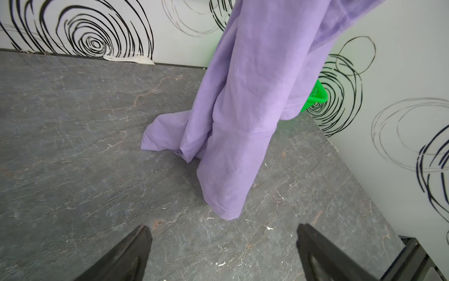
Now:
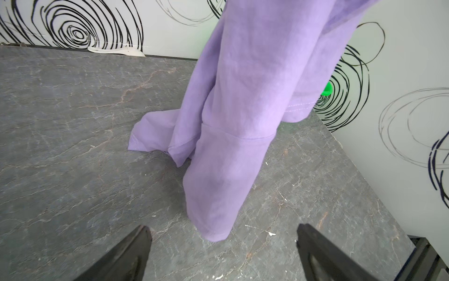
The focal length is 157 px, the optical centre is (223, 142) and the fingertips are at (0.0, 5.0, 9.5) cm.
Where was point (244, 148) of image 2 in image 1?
[253, 140]
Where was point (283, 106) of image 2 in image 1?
[281, 107]
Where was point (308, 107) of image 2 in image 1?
[298, 107]
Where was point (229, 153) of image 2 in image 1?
[241, 145]
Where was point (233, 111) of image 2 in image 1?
[243, 113]
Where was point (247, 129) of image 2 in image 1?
[255, 126]
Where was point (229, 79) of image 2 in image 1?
[239, 88]
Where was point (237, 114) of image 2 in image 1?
[246, 114]
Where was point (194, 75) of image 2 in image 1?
[205, 81]
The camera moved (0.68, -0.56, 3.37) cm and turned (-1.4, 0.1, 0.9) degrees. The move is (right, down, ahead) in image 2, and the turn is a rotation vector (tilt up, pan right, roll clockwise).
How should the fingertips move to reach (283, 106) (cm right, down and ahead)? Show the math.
Match in image 1: (281, 107)
Lens distortion: small
With the camera's turn undone = (281, 107) rotated by (1.4, -0.1, -0.9) degrees = (280, 102)
Parallax in y = 102 - 106 = -4 px, too small to triangulate
Depth: about 12.2 cm
Right of the camera: about 4.7 cm
Down from the camera: about -2.6 cm
Offset = (right, down, depth) - fingertips = (4.7, -2.6, 12.2) - (0.0, 5.0, 9.5) = (4.7, -7.6, 2.7) cm
Would closing now pinch that exact spot? no
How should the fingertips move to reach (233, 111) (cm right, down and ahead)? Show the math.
Match in image 1: (243, 113)
Lens distortion: small
With the camera's turn undone = (243, 113) rotated by (1.4, -0.1, -0.9) degrees = (242, 109)
Parallax in x = 242 - 233 = 9 px, too small to triangulate
Depth: about 12.9 cm
Right of the camera: about 0.9 cm
Down from the camera: about -2.4 cm
Offset = (right, down, depth) - fingertips = (0.9, -2.4, 12.9) - (0.0, 5.0, 9.5) = (0.9, -7.4, 3.4) cm
Would closing now pinch that exact spot? no
